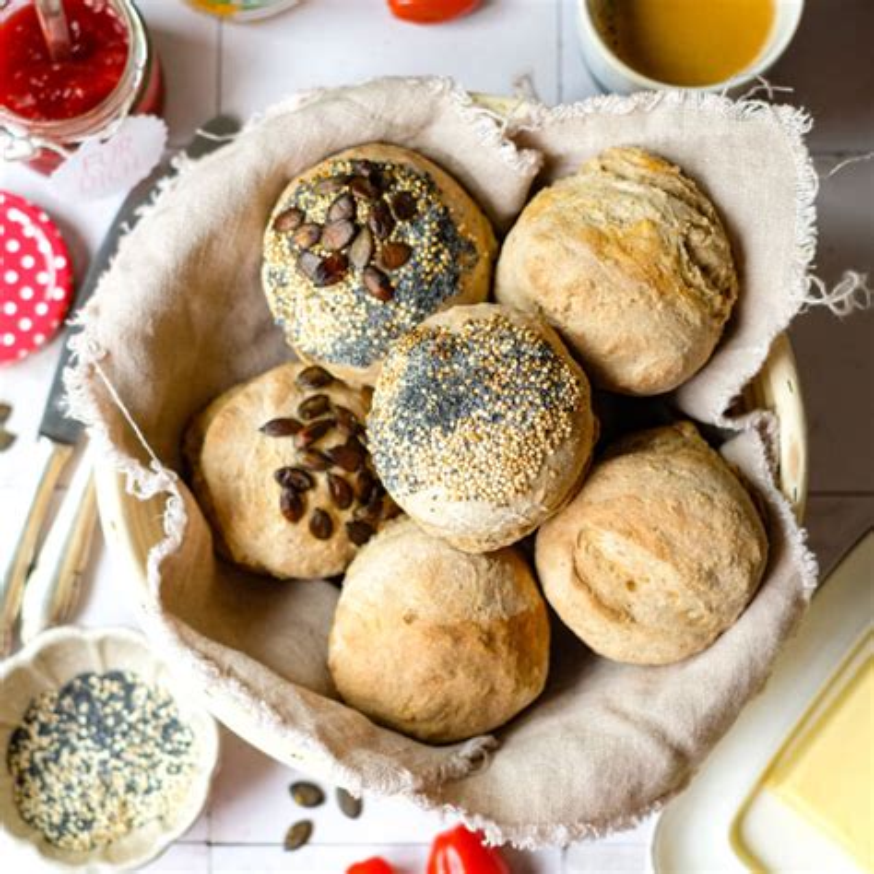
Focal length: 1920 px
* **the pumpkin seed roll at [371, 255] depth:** 27 inches.
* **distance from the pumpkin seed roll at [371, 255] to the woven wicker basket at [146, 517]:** 5 inches.
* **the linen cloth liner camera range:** 29 inches.
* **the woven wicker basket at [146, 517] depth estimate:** 28 inches.
